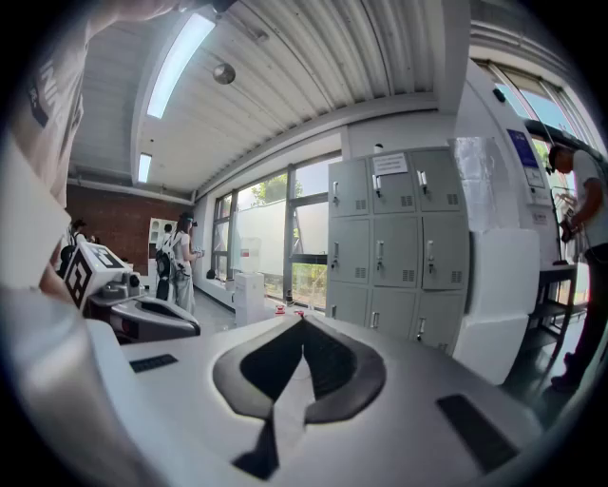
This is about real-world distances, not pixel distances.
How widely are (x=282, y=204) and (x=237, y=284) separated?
1.372 meters

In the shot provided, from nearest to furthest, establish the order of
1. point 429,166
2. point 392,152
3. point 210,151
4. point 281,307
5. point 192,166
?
point 429,166 → point 392,152 → point 281,307 → point 210,151 → point 192,166

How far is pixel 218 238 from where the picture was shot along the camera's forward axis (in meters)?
3.438

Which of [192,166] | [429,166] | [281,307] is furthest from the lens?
[192,166]

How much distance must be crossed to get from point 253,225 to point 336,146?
196.0 cm

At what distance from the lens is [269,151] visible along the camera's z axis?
2002 millimetres

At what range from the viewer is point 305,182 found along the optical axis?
207.8cm

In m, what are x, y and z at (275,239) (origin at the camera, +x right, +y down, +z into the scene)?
(-0.496, -0.068, 2.287)

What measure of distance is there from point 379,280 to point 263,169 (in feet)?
8.191

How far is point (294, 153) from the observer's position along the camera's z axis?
1.920 meters

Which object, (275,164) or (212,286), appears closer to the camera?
(275,164)

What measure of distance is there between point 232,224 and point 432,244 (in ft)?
11.098

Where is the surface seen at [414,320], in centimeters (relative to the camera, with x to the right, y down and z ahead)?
(65.5, 46.1, 67.7)

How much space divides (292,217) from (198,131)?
6.618 feet

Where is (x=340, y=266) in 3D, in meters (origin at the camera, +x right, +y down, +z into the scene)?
(0.236, 0.158, 0.945)

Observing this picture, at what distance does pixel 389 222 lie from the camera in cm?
80.0

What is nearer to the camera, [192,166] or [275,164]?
[275,164]

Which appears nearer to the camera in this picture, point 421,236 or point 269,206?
point 421,236

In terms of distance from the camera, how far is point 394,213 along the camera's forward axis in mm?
782

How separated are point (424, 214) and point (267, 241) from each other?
2163 millimetres

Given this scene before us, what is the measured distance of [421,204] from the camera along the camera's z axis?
0.699 meters

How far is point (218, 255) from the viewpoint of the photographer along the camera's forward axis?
11.069 feet

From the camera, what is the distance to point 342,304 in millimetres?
919
